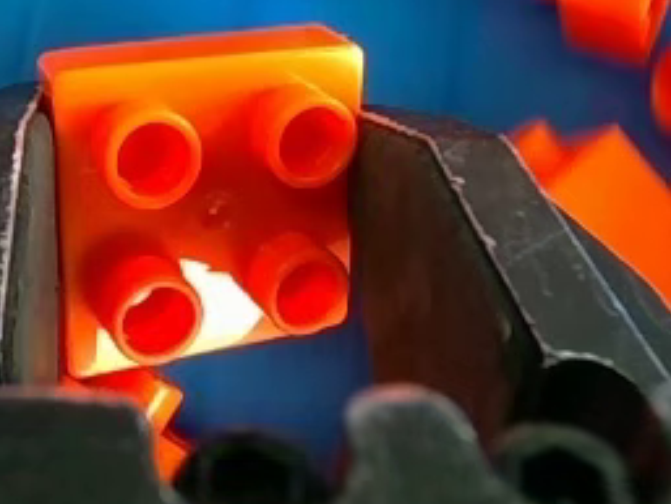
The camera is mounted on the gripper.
Prompt: Where along the depth axis is the orange brick @ (202,189), counting from the camera?
Response: 0.105 meters

Prompt: Give me the range from the camera to pixel (142,118).
Response: 0.097 meters

Prompt: Tell me the distance from the viewpoint to pixel (168,191).
Response: 0.099 meters

